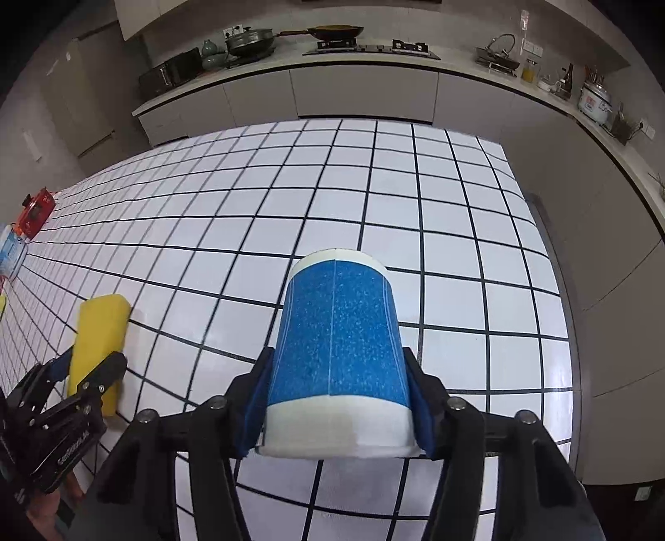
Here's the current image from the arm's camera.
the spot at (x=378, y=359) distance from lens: 8.7 centimeters.
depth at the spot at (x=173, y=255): 18.6 centimeters.
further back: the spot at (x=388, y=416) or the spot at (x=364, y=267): The spot at (x=364, y=267).
